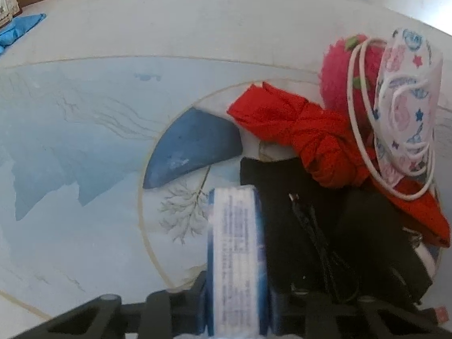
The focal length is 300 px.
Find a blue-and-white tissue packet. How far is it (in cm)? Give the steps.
Pixel: (236, 232)
Endpoints: (207, 267), (266, 267)
Apparent size = 266 - 207 = 59 px
Actual size ~ 2.5 cm
Distance from the camera = focal length * actual size / apparent size = 300 * 2.5 / 59 = 12.7 cm
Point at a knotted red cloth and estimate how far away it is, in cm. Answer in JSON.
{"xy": [303, 136], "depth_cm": 18.9}
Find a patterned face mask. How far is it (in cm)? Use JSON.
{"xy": [406, 104], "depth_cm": 16.5}
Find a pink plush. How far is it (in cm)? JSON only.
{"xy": [339, 63], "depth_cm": 19.0}
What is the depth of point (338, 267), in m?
0.169
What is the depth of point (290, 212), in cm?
19.5
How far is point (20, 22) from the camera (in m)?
0.379
